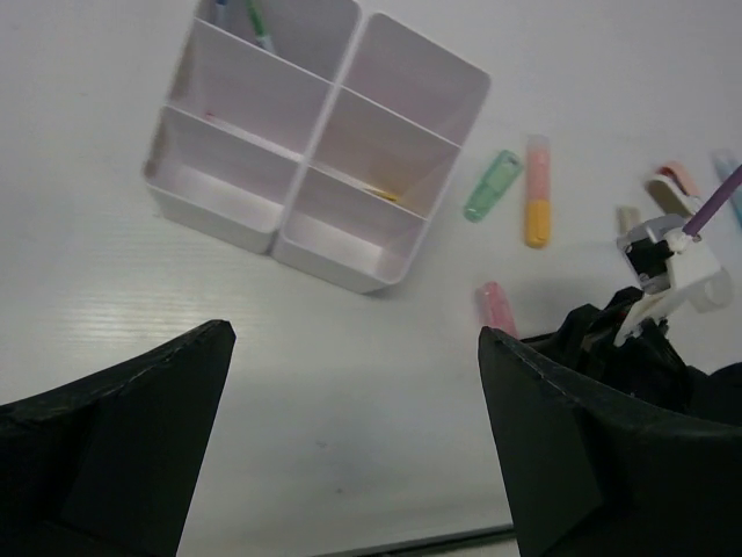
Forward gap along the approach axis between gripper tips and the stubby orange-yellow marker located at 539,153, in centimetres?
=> About 32.0 cm.
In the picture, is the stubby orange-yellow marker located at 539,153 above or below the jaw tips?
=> The stubby orange-yellow marker located at 539,153 appears above the jaw tips in the picture.
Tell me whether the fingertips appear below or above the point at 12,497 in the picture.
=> The fingertips appear above the point at 12,497 in the picture.
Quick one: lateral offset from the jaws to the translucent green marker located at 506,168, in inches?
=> 5.4 in to the right, more or less.
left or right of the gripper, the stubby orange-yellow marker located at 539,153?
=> Right, judging by the image.
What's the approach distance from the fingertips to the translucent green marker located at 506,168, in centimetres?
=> Approximately 29.4 cm.
